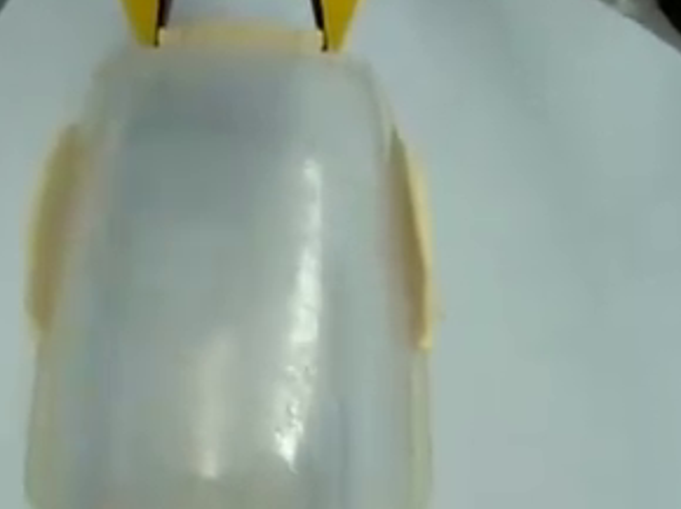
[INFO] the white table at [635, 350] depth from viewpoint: 290 mm
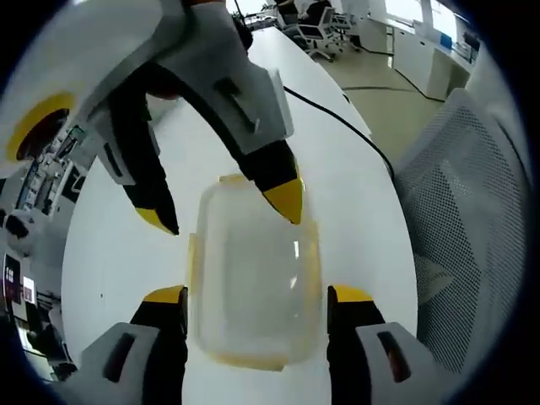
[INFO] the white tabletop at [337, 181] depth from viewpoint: 226 mm
